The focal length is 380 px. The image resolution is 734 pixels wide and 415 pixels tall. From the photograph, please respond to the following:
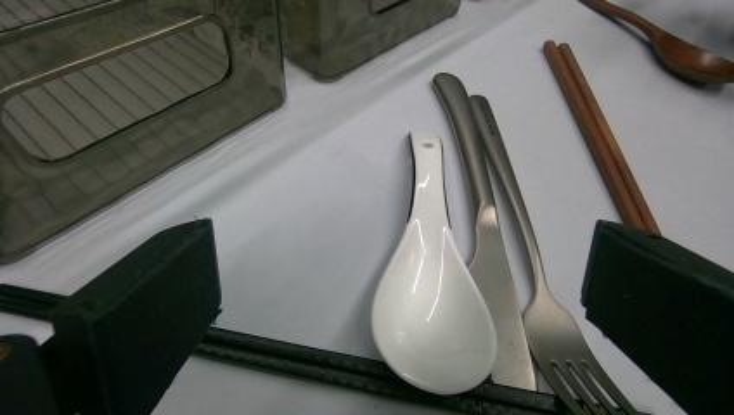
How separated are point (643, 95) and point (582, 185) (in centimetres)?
11.2

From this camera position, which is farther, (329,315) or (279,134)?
(279,134)

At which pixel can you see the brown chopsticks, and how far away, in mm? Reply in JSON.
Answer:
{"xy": [598, 137], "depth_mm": 209}

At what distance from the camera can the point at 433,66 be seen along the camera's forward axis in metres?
0.248

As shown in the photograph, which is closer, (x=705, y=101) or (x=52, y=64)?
(x=52, y=64)

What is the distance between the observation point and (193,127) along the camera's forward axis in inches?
6.70

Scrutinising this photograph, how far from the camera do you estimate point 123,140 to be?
14.8 cm

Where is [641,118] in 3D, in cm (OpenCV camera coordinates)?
(17.4, -5.5, 23.4)

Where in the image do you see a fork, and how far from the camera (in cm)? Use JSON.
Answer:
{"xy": [540, 293], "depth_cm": 15.3}

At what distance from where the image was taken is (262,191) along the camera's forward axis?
17.4 centimetres

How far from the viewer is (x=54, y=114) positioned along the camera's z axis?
7.45 inches

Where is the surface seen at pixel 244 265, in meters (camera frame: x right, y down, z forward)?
(-0.048, 0.024, 0.150)

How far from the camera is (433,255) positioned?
0.149 metres

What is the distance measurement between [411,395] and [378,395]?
11 millimetres

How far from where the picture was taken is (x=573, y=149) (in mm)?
210

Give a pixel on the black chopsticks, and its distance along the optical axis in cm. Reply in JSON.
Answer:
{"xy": [286, 358], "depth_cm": 12.9}

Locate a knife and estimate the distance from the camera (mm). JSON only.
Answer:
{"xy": [494, 260], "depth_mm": 157}

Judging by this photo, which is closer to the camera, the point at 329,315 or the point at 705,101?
the point at 329,315

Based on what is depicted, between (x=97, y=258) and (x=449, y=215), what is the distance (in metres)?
0.147

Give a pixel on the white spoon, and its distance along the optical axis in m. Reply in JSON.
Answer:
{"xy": [433, 303], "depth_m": 0.134}

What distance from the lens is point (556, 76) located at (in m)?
0.251

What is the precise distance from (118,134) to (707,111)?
0.338 meters
